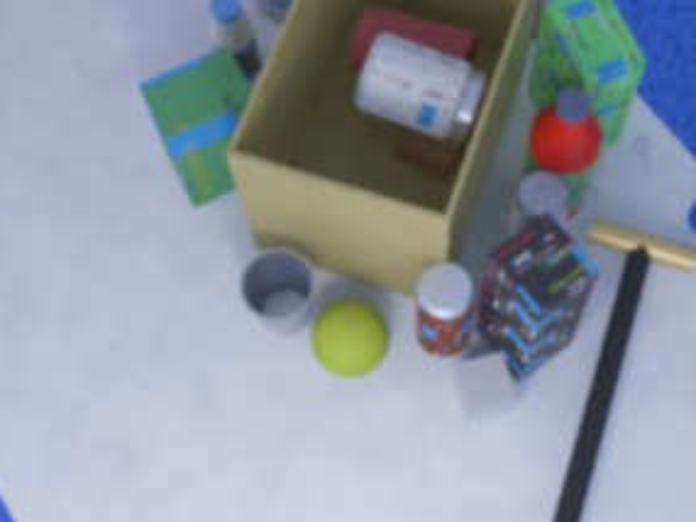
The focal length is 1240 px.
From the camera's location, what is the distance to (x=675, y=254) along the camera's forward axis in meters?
1.21

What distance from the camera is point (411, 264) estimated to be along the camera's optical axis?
1.15 meters

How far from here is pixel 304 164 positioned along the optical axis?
4.246ft

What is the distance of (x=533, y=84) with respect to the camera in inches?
50.54

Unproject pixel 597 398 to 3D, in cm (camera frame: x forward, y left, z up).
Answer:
(116.6, -23.7, -13.1)

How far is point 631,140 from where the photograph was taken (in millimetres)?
1286

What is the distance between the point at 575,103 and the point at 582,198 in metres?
0.17

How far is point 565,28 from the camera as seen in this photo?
1143 mm

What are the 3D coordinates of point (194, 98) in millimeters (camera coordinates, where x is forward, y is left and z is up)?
(1149, 141, 150)

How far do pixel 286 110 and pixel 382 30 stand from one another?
12.4 cm

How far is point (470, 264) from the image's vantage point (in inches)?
49.14

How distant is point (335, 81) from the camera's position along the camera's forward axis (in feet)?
4.36

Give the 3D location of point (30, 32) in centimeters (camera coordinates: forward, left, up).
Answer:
(137.0, 34.5, 25.0)

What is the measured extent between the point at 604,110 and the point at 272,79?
0.33 m

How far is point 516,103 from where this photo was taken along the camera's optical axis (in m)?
1.31
